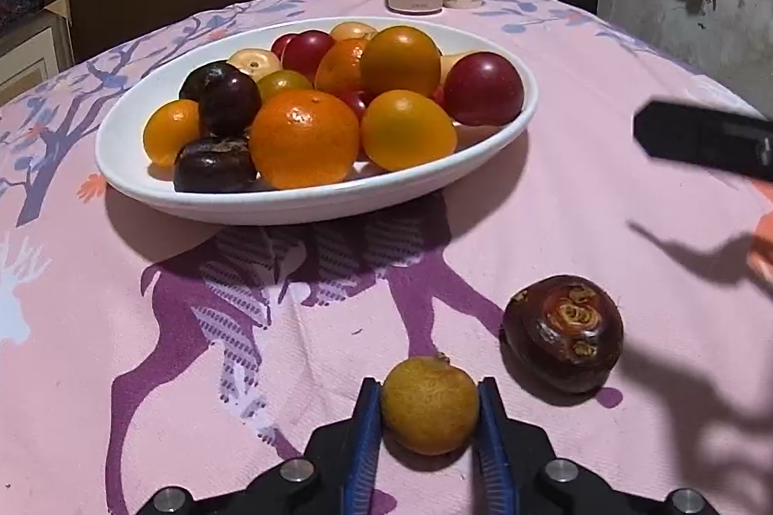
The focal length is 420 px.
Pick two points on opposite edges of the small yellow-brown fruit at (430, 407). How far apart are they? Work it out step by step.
Actual size ≈ 2.9 cm
Edge pixels: (424, 355), (436, 457)
Apparent size = √((436 − 424)² + (457 − 355)²) = 103 px
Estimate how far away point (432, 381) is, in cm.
11.0
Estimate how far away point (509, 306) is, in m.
0.142
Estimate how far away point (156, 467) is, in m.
0.106
